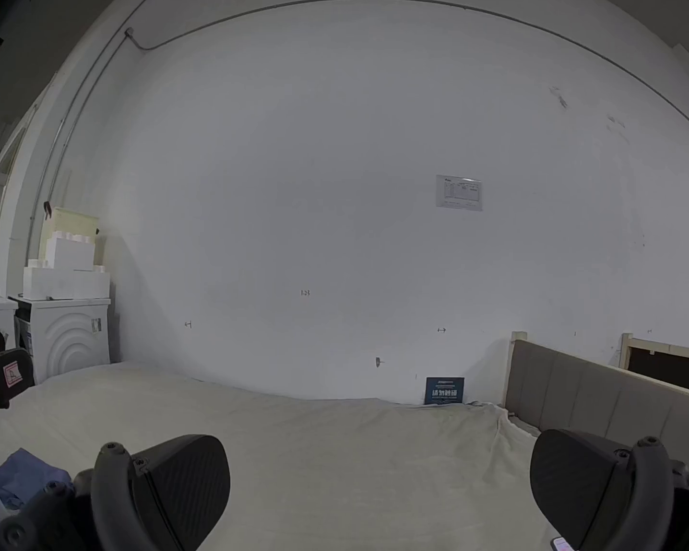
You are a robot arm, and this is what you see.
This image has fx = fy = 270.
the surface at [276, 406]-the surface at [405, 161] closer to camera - The surface at [276, 406]
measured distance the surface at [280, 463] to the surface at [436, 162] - 132.1 centimetres
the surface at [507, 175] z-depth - 112.1 centimetres
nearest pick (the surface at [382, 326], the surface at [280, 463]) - The surface at [280, 463]
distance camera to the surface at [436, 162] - 117.4 centimetres
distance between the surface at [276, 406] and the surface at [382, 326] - 55.2 centimetres
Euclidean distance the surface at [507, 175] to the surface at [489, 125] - 30.0 centimetres
